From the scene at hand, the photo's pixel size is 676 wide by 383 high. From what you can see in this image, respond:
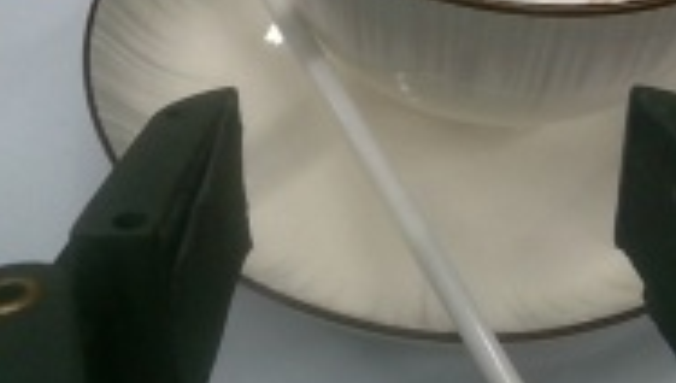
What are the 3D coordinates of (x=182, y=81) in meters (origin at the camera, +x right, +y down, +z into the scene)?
(-0.042, -0.030, 0.211)

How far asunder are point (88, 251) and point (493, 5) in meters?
0.090

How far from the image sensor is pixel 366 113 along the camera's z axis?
0.684 ft

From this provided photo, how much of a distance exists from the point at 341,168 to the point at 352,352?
0.046 metres

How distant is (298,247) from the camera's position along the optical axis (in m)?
0.183

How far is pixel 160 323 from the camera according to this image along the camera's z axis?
74 millimetres

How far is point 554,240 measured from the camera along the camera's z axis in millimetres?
190

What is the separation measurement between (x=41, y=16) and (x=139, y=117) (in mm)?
75

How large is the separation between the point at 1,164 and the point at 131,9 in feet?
0.173

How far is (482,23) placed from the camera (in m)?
0.140

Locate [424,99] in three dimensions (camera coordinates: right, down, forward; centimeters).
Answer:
(1.9, -2.0, 16.9)

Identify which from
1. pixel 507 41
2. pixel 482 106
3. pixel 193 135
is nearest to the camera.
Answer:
pixel 193 135

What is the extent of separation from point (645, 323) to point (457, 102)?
0.069 meters

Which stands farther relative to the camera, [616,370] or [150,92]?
[150,92]

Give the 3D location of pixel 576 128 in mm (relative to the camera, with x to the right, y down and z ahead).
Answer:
(63, -17, 206)

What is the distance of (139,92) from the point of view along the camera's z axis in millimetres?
197

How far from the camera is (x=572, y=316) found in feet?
0.520

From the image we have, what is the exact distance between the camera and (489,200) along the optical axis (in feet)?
0.641

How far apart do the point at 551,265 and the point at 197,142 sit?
0.118 metres

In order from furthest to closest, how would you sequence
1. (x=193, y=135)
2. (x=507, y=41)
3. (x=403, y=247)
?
(x=403, y=247)
(x=507, y=41)
(x=193, y=135)

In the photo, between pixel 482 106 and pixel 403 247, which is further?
pixel 403 247

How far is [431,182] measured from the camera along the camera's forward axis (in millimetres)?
197

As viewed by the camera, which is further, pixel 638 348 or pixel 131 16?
pixel 131 16
